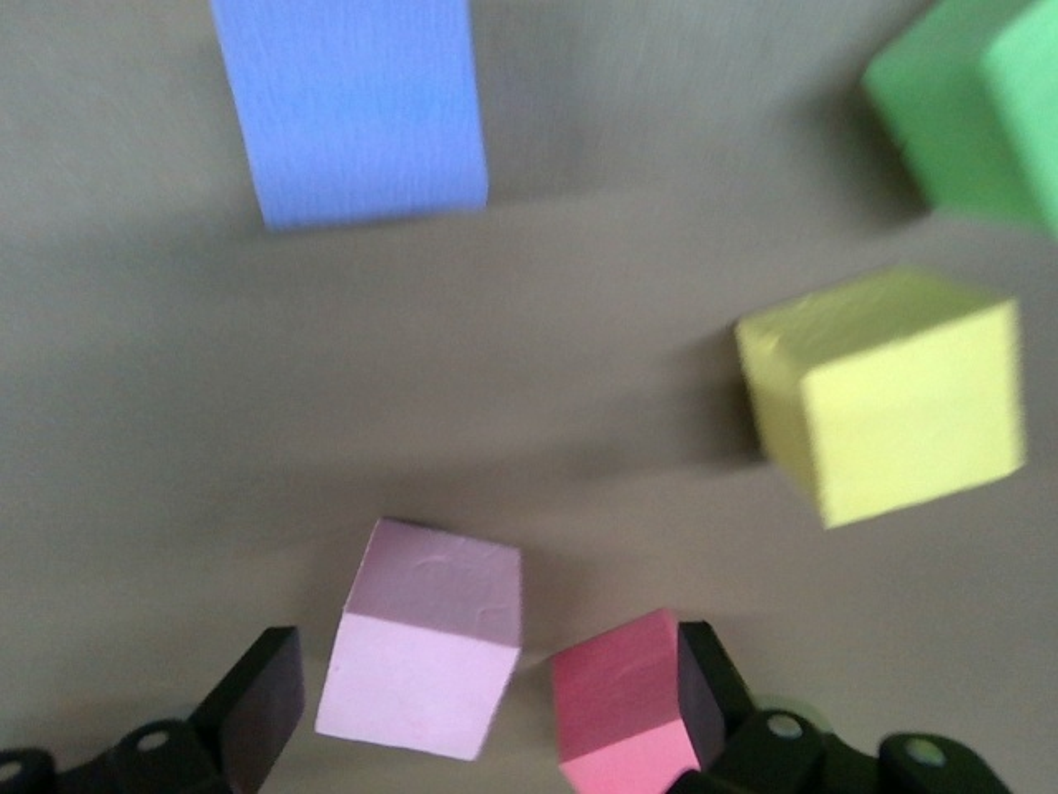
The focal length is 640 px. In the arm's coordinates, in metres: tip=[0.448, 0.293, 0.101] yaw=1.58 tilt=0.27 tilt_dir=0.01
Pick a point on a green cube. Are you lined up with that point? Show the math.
Green cube: at (964, 90)
Where the gripper would land: (503, 451)
Offset right in the image ≈ 0.128 m
Offset up in the image ≈ 0.128 m
Image right, in the arm's axes = (cos(yaw), sin(yaw)) = (cos(1.58), sin(1.58)) = (-0.009, 1.000)
Image up, in the arm's axes = (-sin(yaw), cos(yaw)) = (-1.000, -0.009)
Move = offset right × image right + offset up × image up = 0.128 × (-0.009, 1.000) + 0.128 × (-1.000, -0.009) = (-0.129, 0.127) m
Target = tip + move = (0.448, 0.293) + (-0.129, 0.127) = (0.319, 0.420) m
Length of the move = √((-0.129)² + 0.127²) = 0.181 m
Lined up (within 0.02 m)? 0.181 ≥ 0.02, so no
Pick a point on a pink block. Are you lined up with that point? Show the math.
Pink block: at (427, 644)
Where the gripper would land: (503, 451)
Offset right in the image ≈ -0.025 m
Offset up in the image ≈ -0.042 m
Image right, in the arm's axes = (cos(yaw), sin(yaw)) = (cos(1.58), sin(1.58)) = (-0.009, 1.000)
Image up, in the arm's axes = (-sin(yaw), cos(yaw)) = (-1.000, -0.009)
Move = offset right × image right + offset up × image up = -0.025 × (-0.009, 1.000) + (-0.042) × (-1.000, -0.009) = (0.042, -0.025) m
Target = tip + move = (0.448, 0.293) + (0.042, -0.025) = (0.490, 0.268) m
Length of the move = √(0.042² + (-0.025)²) = 0.049 m
Lined up (within 0.02 m)? 0.049 ≥ 0.02, so no
